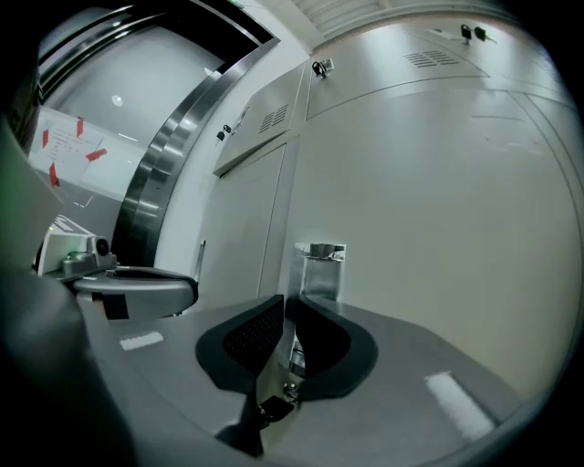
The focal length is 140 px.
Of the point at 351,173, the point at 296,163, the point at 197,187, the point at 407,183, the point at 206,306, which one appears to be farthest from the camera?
the point at 197,187

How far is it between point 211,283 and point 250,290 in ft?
0.395

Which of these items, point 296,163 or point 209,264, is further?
point 209,264

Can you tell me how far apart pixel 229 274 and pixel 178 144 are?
403 millimetres

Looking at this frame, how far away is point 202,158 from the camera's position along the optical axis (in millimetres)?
350

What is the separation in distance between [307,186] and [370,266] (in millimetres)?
96

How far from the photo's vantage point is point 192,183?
332 millimetres

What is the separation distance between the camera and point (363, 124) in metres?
0.112

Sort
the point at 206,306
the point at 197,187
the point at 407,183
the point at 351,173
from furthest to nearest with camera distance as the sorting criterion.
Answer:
the point at 197,187 → the point at 206,306 → the point at 351,173 → the point at 407,183

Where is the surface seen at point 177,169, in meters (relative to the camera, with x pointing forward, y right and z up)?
(0.296, -0.314, 0.168)

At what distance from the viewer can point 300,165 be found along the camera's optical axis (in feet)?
0.504

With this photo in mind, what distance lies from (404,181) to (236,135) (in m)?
0.410

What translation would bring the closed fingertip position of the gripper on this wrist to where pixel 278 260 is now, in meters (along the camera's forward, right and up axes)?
(0.030, -0.006, 0.023)

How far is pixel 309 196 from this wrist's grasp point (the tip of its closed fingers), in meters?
0.094

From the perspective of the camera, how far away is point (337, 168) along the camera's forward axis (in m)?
0.121

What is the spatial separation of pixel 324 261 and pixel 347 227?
3.4 cm

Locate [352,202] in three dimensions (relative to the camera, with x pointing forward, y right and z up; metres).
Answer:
(0.104, 0.048, 0.022)

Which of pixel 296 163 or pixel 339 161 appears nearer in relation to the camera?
pixel 339 161

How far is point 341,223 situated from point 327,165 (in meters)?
0.064

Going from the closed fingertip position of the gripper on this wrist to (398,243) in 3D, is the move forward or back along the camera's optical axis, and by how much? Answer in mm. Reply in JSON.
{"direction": "back", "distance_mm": 30}

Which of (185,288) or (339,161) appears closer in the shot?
(185,288)

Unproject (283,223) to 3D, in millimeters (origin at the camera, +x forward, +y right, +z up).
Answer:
(146, -9, 7)

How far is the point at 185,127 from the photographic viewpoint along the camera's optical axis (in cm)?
29.8

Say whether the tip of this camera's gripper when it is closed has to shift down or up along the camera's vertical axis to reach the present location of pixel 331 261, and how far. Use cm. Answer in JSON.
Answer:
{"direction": "up", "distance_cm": 2.7}

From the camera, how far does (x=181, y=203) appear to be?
311mm

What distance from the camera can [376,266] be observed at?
0.082m

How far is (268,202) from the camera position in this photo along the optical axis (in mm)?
172
